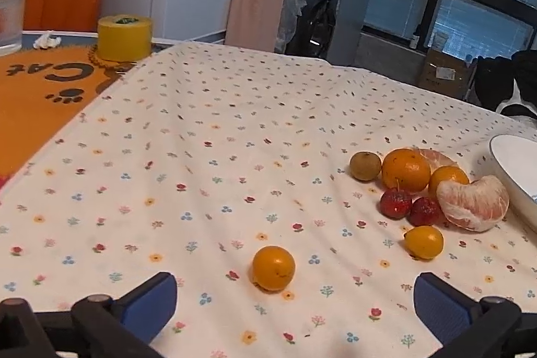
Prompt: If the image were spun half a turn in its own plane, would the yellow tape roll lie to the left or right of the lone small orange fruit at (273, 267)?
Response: Right.

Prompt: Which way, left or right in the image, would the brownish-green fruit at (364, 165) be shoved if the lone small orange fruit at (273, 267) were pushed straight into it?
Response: Right.

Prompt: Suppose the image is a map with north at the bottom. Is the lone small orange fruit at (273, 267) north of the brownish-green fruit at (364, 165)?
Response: Yes.

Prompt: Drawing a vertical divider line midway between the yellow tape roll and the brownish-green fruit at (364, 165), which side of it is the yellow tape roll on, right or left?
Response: Left.

